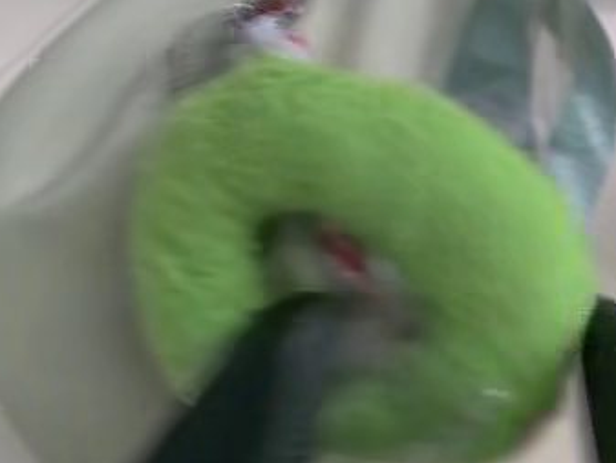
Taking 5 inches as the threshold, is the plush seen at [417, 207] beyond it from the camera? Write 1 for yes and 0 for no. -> 0
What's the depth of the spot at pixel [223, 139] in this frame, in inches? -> 3.9
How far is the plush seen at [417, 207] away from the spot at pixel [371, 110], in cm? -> 1.4
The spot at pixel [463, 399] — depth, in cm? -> 8.7
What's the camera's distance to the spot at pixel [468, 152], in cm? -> 9.0
